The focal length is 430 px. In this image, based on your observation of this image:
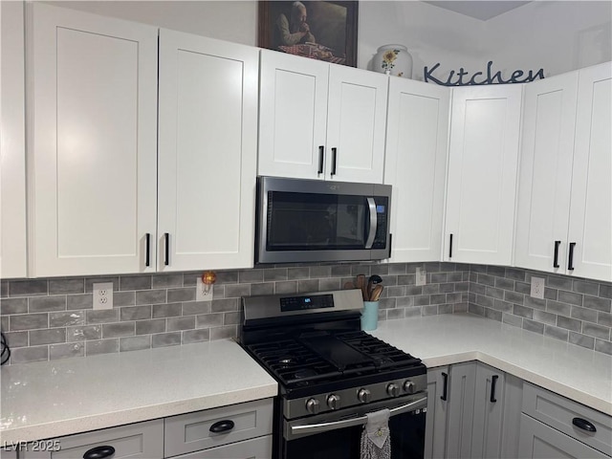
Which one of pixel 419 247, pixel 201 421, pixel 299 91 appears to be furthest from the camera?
pixel 419 247

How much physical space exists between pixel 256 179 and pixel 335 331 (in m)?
1.02

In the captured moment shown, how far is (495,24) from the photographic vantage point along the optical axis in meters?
2.87

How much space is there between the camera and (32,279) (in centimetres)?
186

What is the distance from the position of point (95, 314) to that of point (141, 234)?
520 mm

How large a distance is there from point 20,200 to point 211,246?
28.5 inches

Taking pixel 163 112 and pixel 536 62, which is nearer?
pixel 163 112

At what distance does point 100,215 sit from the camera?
5.52ft

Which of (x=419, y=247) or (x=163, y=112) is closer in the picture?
(x=163, y=112)

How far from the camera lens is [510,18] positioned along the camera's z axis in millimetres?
2791

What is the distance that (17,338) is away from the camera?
184cm

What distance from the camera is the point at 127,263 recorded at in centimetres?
175

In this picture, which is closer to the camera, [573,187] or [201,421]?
[201,421]

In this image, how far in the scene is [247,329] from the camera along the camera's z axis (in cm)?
221

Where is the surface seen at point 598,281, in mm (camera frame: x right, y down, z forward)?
(1529, 273, 2270)

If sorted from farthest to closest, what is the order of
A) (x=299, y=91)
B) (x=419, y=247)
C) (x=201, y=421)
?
(x=419, y=247)
(x=299, y=91)
(x=201, y=421)

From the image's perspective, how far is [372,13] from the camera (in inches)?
102

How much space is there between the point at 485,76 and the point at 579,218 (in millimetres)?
1288

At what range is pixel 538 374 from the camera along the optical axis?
195 centimetres

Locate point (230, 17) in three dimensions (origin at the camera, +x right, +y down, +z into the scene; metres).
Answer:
(-0.38, -1.08, 2.21)

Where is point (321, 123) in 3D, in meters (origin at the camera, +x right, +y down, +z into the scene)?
(0.08, -0.51, 2.08)

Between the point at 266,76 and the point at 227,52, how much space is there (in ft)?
0.63

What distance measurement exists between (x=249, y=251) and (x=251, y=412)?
68 centimetres
